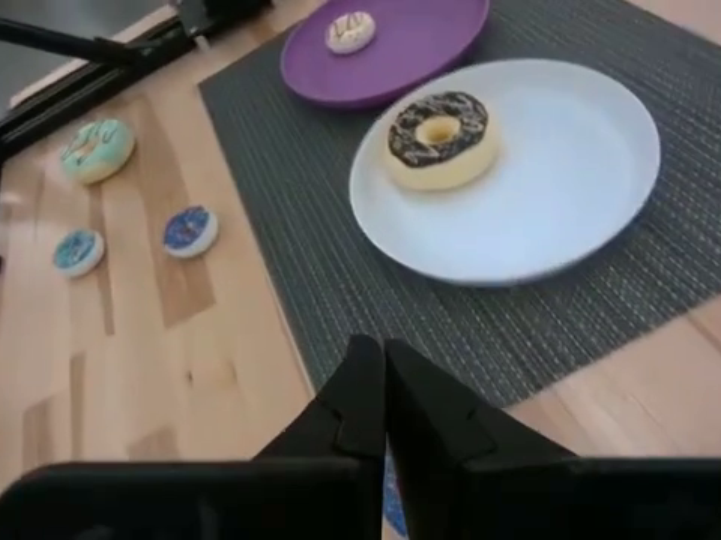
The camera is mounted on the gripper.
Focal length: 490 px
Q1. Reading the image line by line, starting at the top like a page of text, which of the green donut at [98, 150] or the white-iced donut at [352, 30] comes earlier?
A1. The white-iced donut.

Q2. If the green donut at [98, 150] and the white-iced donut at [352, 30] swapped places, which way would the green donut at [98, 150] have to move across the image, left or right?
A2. Right.

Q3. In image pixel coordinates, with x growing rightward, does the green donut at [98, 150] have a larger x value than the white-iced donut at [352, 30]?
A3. No.

